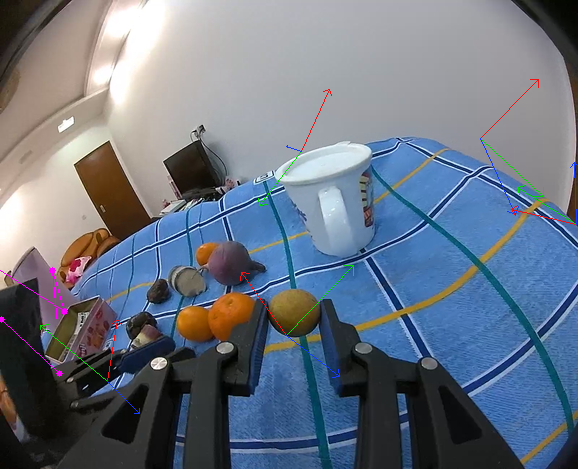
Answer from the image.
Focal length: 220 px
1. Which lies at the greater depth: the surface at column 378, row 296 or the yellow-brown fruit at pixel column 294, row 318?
surface at column 378, row 296
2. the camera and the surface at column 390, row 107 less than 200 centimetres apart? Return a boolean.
true
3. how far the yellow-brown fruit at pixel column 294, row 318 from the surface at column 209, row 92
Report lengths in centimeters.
176.5
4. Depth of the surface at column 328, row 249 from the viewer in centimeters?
23.3
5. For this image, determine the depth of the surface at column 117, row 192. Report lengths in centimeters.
320.1
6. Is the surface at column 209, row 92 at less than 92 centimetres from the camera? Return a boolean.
false
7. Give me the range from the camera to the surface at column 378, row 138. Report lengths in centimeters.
94.8
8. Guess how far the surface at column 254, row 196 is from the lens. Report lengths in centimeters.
32.7
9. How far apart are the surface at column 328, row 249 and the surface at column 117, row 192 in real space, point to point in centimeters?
464.5
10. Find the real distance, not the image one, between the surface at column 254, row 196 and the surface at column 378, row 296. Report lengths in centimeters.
23.4
